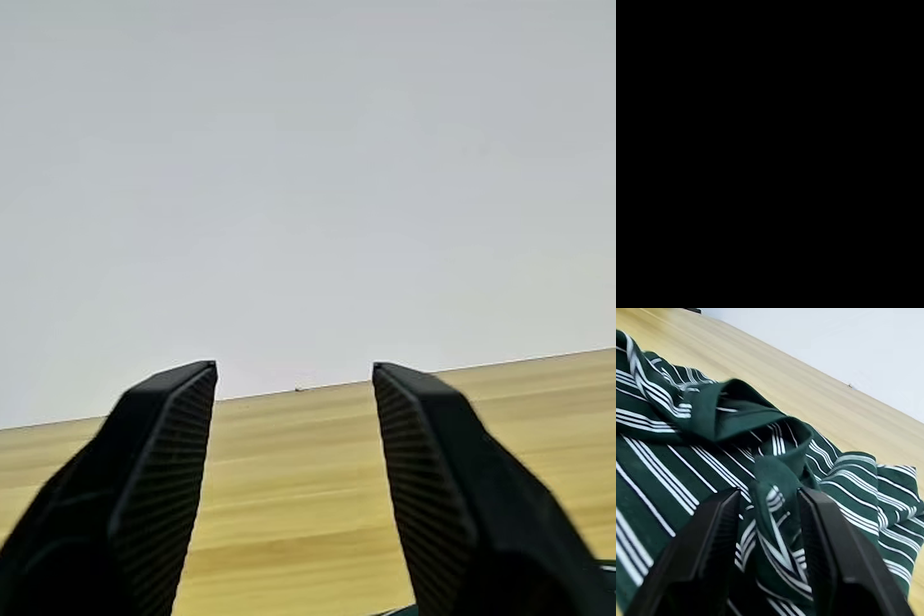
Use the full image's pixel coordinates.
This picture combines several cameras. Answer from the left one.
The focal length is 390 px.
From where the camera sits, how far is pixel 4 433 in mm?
758

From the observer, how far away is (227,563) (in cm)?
29.2

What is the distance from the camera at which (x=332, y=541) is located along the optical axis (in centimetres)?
31.0

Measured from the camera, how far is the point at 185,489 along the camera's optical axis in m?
0.075

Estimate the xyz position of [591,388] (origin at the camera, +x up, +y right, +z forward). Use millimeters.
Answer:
(-125, 436, 624)

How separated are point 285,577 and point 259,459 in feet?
0.771

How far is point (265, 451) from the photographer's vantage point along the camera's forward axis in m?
0.524

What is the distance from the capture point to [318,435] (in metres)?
0.560

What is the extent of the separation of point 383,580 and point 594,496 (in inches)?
8.11

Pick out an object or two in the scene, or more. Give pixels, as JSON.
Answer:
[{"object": "plain white wall", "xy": [275, 166]}]

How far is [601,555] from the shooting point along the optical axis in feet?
0.867

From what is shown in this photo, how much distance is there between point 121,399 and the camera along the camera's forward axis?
68 mm

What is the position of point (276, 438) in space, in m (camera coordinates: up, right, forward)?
(-0.195, -0.047, 0.565)
